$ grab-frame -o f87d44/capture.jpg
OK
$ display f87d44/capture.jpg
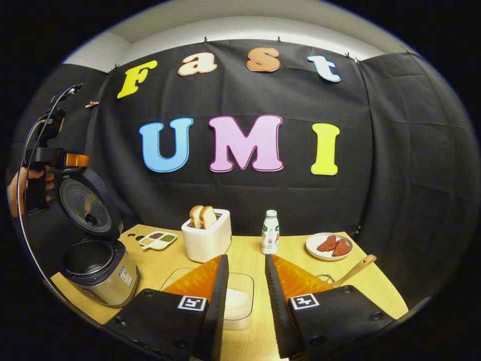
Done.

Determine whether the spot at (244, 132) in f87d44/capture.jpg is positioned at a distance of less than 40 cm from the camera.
Nope.
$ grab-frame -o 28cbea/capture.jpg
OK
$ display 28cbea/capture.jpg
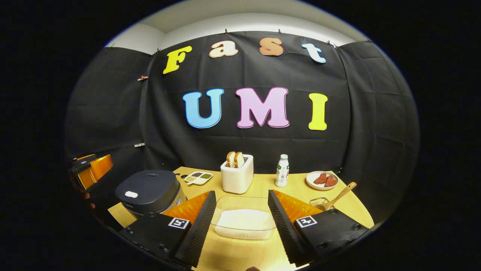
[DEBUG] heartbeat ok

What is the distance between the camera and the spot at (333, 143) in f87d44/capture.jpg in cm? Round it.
Around 77 cm.
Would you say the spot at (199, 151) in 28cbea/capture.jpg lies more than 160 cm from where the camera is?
Nope.
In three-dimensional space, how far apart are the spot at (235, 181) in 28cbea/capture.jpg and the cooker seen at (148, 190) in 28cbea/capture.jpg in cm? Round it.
Around 39 cm.
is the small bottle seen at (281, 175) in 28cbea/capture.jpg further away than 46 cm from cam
Yep.
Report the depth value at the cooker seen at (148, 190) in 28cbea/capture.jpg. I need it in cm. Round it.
Around 26 cm.
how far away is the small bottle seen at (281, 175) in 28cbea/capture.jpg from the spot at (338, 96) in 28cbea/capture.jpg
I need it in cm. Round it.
Around 87 cm.
